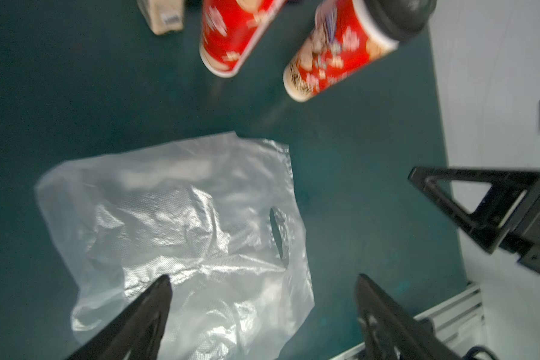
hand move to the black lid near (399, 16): 116 millimetres right / 123 millimetres up / 144 millimetres forward.
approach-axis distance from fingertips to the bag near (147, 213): 131 millimetres.
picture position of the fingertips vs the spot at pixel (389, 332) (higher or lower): Higher.
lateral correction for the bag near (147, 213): Left.
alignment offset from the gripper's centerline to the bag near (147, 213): 134 millimetres left / 57 millimetres down.
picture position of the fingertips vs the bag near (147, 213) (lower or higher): Lower.
